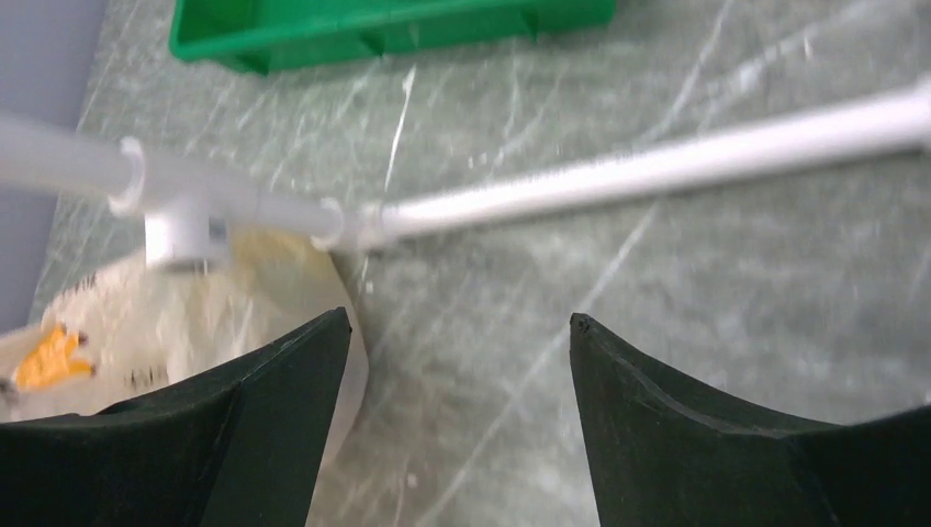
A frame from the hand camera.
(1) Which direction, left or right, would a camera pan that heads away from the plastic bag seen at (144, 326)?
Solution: right
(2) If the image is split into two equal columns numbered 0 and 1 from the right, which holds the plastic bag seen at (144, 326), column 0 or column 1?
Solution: column 1
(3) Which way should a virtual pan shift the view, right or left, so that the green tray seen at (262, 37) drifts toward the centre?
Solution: left
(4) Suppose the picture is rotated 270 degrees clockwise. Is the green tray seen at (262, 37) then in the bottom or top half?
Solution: bottom
